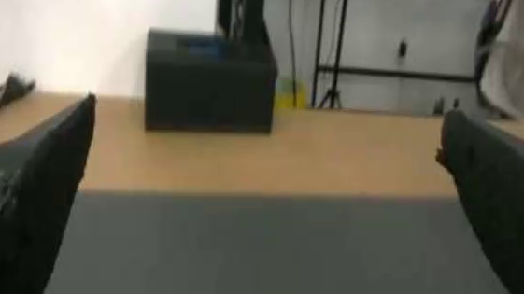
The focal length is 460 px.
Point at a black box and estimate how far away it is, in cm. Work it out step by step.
Location: (209, 82)
Endpoints: (145, 80), (274, 83)
Span in the image = sqrt((274 - 145)^2 + (83 - 80)^2) = 129 px
Real span ≈ 19.5 cm
Depth = focal length * real span / span in the image = 460 * 19.5 / 129 = 69.5 cm
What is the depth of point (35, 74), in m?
0.776
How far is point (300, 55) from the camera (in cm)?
304.6
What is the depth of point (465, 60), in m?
3.189
